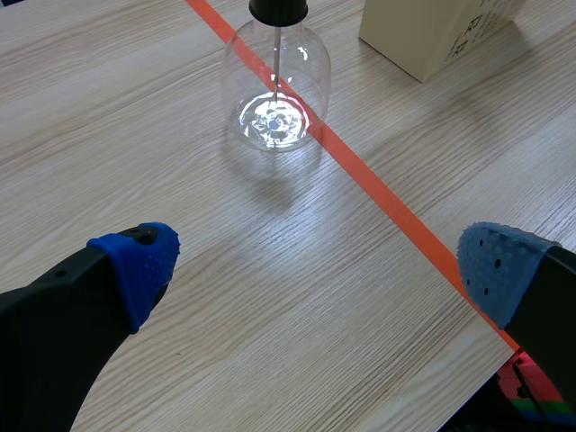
Operator: Say the depth of the spot at (310, 229). No need to be exact.
Robot: Estimated at 30 centimeters.
Operator: Determine the distance from the spot at (346, 154) to the spot at (444, 226). No need to be exact.
Robot: My estimate is 11 centimeters.
Operator: At what distance from the camera does the spot at (444, 226) appear? No need to be exact.
Robot: Roughly 30 centimeters from the viewpoint.
Operator: Depth estimate for the spot at (346, 154), please. No need to be exact.
Robot: About 33 centimeters from the camera.
Operator: how about the spot at (40, 234), is it farther than 20 centimeters from the camera
Write 1 for yes and 0 for no.
Robot: 1
